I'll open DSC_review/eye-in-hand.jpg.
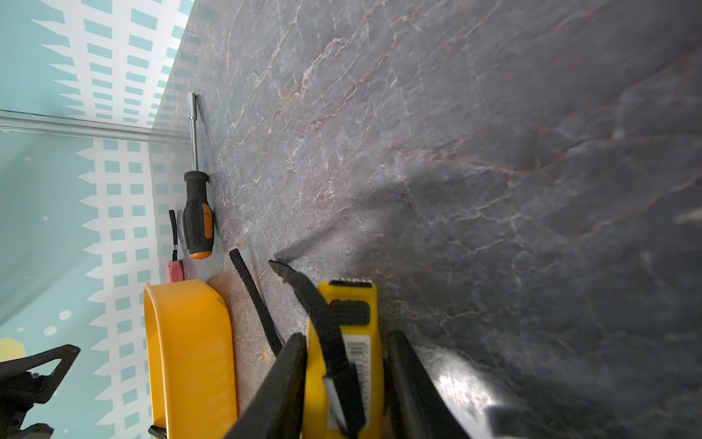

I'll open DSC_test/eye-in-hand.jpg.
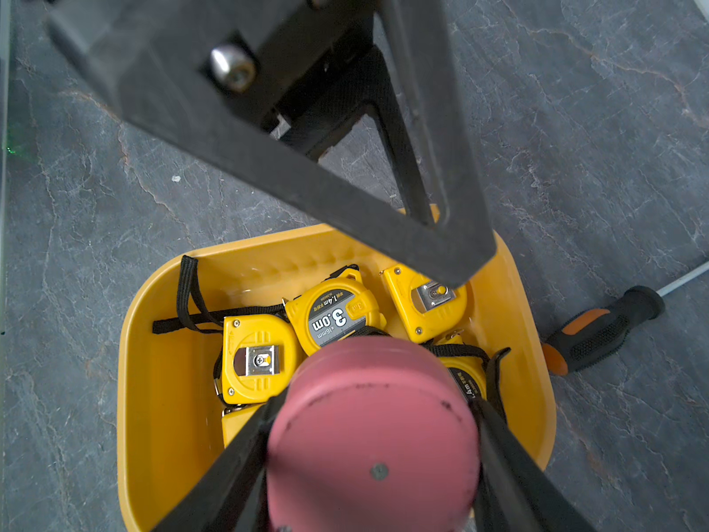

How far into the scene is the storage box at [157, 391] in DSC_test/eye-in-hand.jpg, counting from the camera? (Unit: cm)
It's 19.9 cm away.
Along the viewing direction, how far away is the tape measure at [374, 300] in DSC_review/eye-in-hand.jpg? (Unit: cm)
It's about 9.3 cm away.
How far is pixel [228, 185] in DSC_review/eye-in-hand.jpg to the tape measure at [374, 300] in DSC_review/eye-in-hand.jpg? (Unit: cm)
Straight line: 22.4 cm.
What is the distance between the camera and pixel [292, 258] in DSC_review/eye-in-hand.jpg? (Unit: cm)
About 17.7 cm from the camera.
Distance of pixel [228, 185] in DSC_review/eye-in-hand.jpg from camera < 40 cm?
Yes.
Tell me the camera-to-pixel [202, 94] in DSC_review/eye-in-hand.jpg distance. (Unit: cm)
Approximately 30.8 cm.
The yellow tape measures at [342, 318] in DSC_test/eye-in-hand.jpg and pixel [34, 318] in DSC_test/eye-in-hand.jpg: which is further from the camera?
Pixel [34, 318] in DSC_test/eye-in-hand.jpg, by depth.
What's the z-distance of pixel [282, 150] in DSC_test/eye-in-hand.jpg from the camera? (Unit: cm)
Maybe 6.6 cm.
